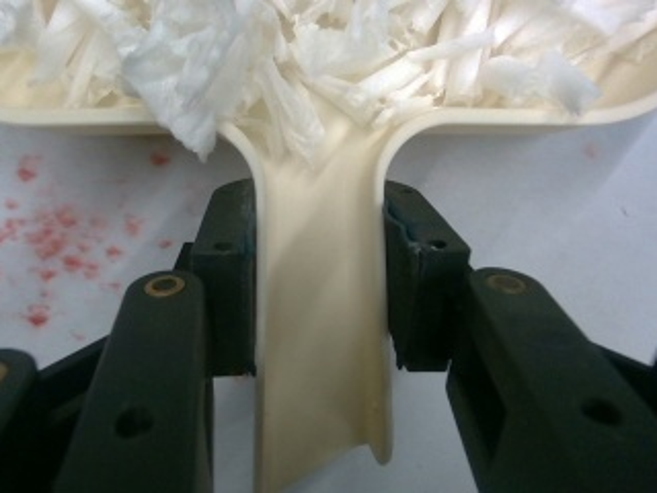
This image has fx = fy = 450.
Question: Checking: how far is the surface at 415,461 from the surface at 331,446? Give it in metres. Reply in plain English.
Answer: As the crow flies, the surface at 415,461 to the surface at 331,446 is 0.043m.

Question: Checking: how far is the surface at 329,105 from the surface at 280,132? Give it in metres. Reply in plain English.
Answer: As the crow flies, the surface at 329,105 to the surface at 280,132 is 0.012m.

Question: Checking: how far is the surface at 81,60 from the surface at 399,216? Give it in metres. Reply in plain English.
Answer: As the crow flies, the surface at 81,60 to the surface at 399,216 is 0.069m.

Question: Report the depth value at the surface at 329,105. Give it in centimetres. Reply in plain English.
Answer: The camera sees the surface at 329,105 at a depth of 9.1cm.

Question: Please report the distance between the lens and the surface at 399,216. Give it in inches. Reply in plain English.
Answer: The camera sees the surface at 399,216 at a depth of 3.2in.

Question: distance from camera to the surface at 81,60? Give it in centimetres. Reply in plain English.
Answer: The z-distance from the camera to the surface at 81,60 is 8.4cm.

